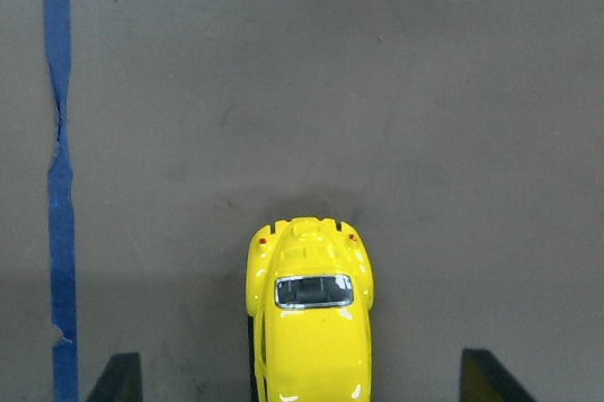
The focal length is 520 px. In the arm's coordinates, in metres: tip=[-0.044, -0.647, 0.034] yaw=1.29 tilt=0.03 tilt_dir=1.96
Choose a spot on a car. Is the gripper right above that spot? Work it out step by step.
Car: pixel (311, 356)
Spot straight below the gripper: (299, 367)
Offset right in the image ≈ 0.002 m
Offset up in the image ≈ 0.007 m
Image right, in the arm's axes = (cos(yaw), sin(yaw)) = (cos(1.29), sin(1.29)) = (0.277, 0.961)
Image up, in the arm's axes = (-sin(yaw), cos(yaw)) = (-0.961, 0.277)
Move = offset right · image right + offset up · image up = 0.002 · (0.277, 0.961) + 0.007 · (-0.961, 0.277) = (-0.006, 0.004) m
New position = tip + move = (-0.044, -0.647) + (-0.006, 0.004) = (-0.050, -0.643) m
Distance to move = √((-0.006)² + 0.004²) = 0.007 m
Lined up (within 0.02 m)? 0.007 < 0.02, so yes
